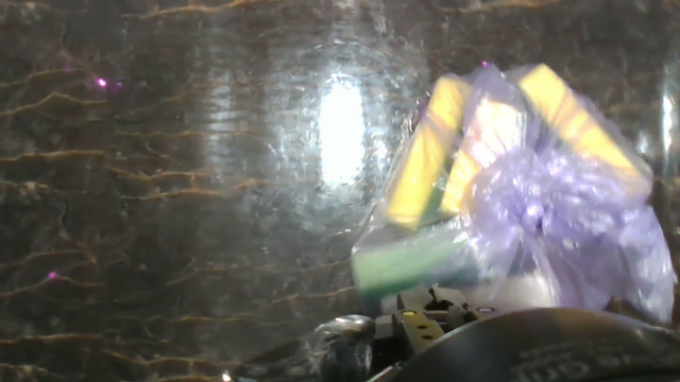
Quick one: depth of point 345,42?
39.0 centimetres.
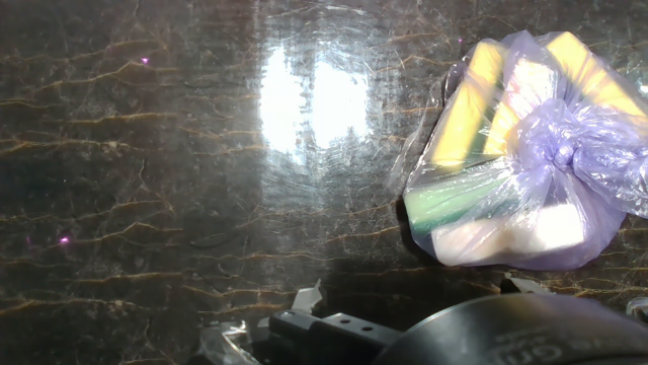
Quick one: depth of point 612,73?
34.6 centimetres.
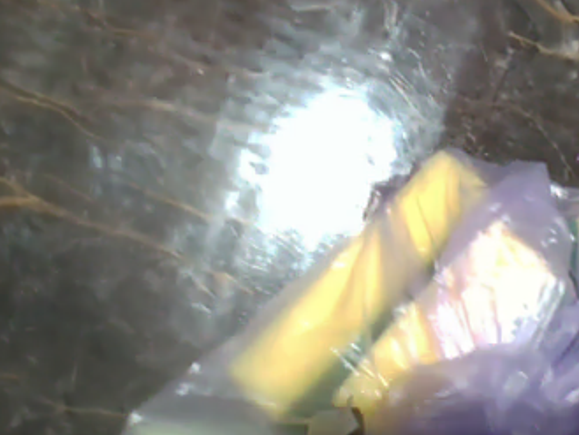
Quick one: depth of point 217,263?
32.4 centimetres.
